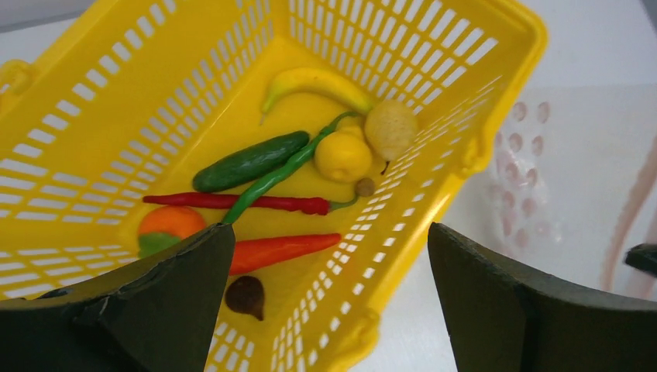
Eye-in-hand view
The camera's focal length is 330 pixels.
If this photo were mirrored by mistake, on which side of the red chili at pixel (256, 203) would the pale bumpy fruit at pixel (390, 128) appear, right or left?
Answer:
left
If a robot correctly reported which side of the pale bumpy fruit at pixel (390, 128) the red chili at pixel (256, 203) is on, what did it report, right or left?
Answer:
left
